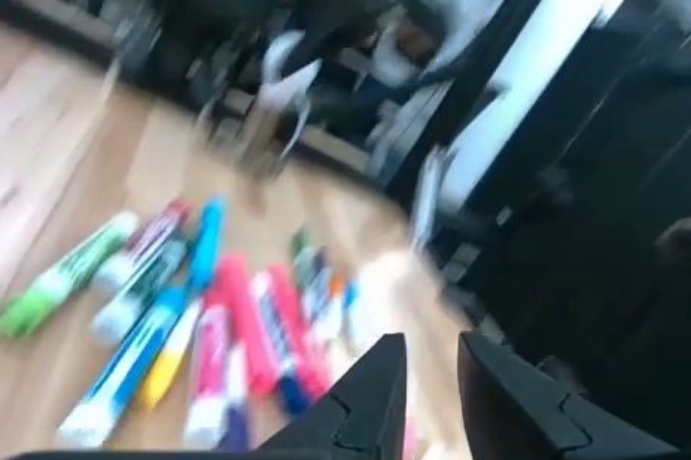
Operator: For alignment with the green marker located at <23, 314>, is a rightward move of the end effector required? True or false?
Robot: False
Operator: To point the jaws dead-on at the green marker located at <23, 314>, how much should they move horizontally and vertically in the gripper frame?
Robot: Left: 19.0 centimetres; down: 4.3 centimetres
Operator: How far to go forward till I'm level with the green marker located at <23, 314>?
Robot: Approximately 11.4 centimetres
